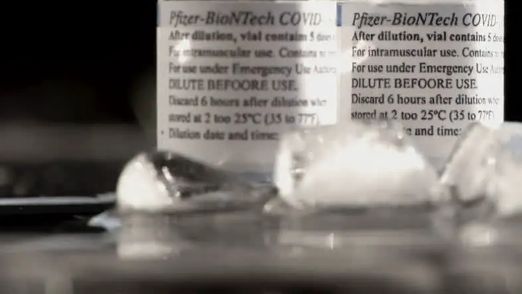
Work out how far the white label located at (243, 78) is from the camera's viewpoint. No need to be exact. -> 9 inches
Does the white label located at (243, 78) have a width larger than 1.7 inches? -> nope
